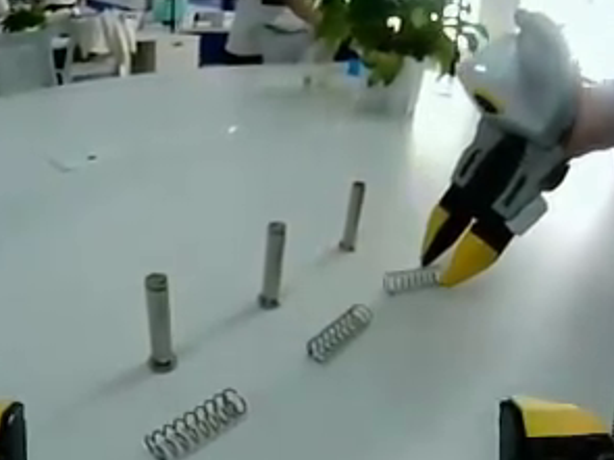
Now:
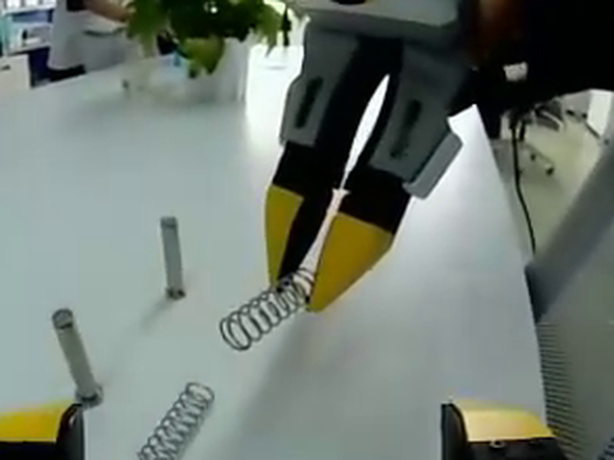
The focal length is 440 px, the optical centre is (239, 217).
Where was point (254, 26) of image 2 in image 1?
[431, 51]
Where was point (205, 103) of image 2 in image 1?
[377, 110]
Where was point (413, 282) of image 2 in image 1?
[534, 287]
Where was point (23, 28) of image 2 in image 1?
[196, 10]
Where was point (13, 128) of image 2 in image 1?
[196, 97]
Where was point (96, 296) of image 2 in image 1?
hidden
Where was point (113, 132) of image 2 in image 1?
[292, 119]
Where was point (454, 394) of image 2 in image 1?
[550, 372]
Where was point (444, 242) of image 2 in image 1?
[565, 266]
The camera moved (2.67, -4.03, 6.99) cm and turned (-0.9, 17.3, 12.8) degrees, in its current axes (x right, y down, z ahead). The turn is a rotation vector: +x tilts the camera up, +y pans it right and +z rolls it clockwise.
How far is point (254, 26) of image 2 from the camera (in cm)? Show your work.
In image 1: (431, 51)
Lens distortion: too large to triangulate
Depth ≈ 71.6 cm
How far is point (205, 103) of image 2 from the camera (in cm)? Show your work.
In image 1: (377, 110)
Lens distortion: too large to triangulate
Depth ≈ 83.3 cm
